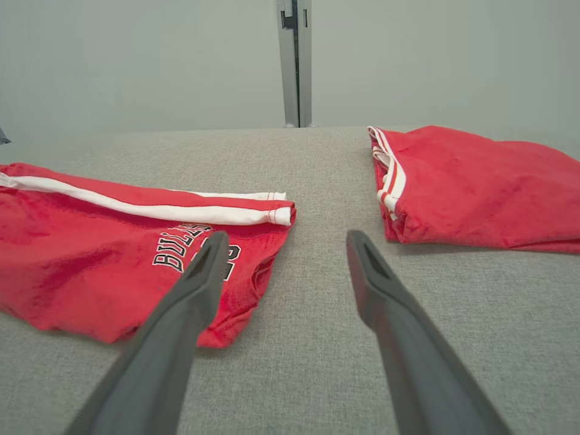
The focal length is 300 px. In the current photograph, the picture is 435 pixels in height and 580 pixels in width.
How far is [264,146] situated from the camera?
414 millimetres

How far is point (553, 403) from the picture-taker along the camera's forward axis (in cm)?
16.4

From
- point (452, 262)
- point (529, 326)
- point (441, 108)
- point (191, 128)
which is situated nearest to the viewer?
point (529, 326)

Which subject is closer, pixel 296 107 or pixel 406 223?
pixel 406 223

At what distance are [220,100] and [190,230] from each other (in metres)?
0.672

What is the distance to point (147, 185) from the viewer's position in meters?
0.340

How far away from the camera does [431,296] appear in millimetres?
215

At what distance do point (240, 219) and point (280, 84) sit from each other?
63.7 cm

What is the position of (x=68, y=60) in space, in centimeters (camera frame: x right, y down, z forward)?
(-62.1, -44.1, 79.4)

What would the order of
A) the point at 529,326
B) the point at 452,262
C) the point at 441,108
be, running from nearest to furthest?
the point at 529,326 < the point at 452,262 < the point at 441,108

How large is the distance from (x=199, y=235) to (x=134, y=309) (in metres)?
0.078

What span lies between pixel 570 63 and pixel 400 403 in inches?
36.70

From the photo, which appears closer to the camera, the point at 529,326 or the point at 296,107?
the point at 529,326

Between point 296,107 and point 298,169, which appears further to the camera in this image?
point 296,107

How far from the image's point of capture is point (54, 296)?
0.207m

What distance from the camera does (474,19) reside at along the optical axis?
0.641 metres

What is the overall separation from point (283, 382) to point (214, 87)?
0.792m

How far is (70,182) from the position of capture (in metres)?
0.282

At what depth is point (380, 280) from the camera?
0.085 meters

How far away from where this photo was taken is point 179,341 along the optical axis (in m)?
0.068

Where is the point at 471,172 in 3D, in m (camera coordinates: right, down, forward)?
(0.165, -0.041, 0.278)

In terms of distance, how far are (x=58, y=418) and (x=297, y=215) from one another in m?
0.225

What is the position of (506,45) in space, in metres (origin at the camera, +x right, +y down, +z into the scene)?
(0.479, -0.380, 0.662)
